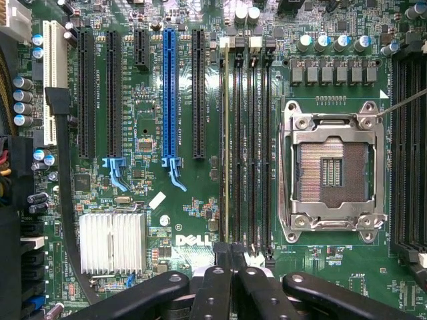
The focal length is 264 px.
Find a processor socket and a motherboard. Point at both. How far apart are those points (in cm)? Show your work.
Processor socket: pixel (331, 172), depth: about 18.8 cm
Motherboard: pixel (144, 113), depth: about 19.2 cm
Difference across the image: about 14.3 cm
Depth difference = 19.2 - 18.8 = 0.4 cm
Distance = sqrt(difference across the image^2 + depth difference^2) = sqrt(14.3^2 + 0.4^2) = 14.3 cm
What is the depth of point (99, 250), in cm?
18.3
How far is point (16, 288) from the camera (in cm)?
16.8
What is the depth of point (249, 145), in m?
0.189
